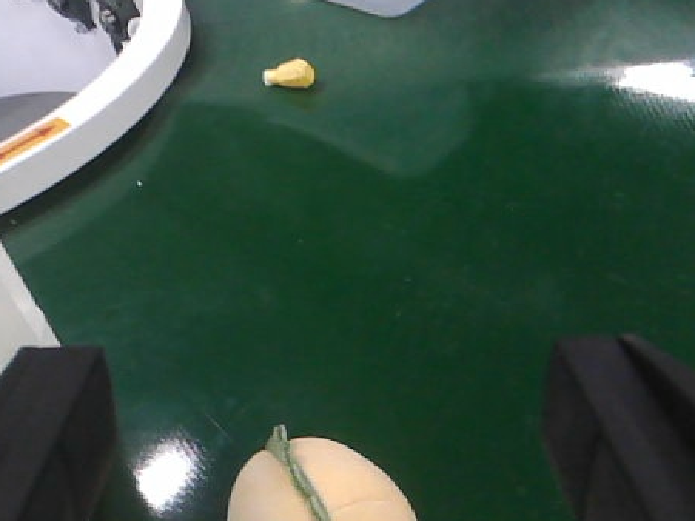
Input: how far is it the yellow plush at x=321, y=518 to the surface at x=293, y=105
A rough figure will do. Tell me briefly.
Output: The distance from the yellow plush at x=321, y=518 to the surface at x=293, y=105 is 16 inches.
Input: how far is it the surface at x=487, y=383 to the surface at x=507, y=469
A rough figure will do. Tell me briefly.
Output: The distance from the surface at x=487, y=383 to the surface at x=507, y=469 is 2 inches.
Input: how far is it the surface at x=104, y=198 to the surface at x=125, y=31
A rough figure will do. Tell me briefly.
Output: The distance from the surface at x=104, y=198 to the surface at x=125, y=31 is 14 inches.
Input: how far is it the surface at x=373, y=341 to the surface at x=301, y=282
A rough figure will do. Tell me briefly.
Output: The distance from the surface at x=373, y=341 to the surface at x=301, y=282 is 3 inches.
